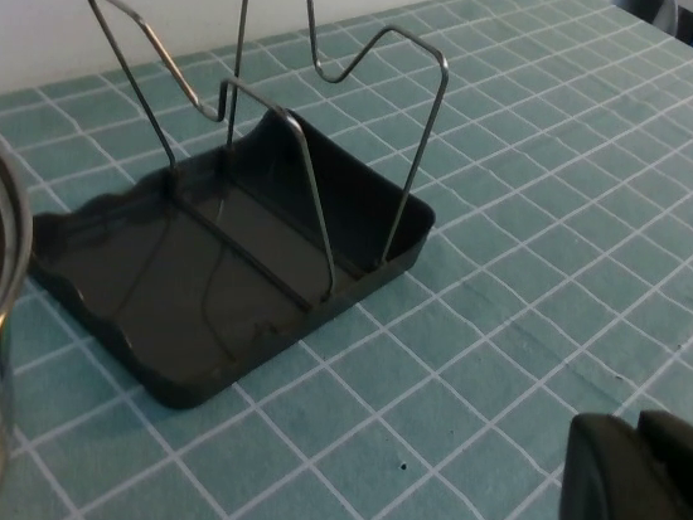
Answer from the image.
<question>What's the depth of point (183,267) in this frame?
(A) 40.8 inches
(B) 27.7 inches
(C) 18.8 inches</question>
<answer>(C) 18.8 inches</answer>
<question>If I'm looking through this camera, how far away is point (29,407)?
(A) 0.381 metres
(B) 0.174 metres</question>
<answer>(A) 0.381 metres</answer>
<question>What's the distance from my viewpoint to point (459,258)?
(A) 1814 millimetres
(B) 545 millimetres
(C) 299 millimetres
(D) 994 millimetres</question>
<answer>(B) 545 millimetres</answer>
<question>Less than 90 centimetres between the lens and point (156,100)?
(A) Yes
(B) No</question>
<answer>(A) Yes</answer>
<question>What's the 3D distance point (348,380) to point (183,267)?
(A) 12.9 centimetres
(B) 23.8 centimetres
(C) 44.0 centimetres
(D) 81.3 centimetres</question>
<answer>(A) 12.9 centimetres</answer>
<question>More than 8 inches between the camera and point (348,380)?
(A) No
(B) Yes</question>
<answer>(B) Yes</answer>
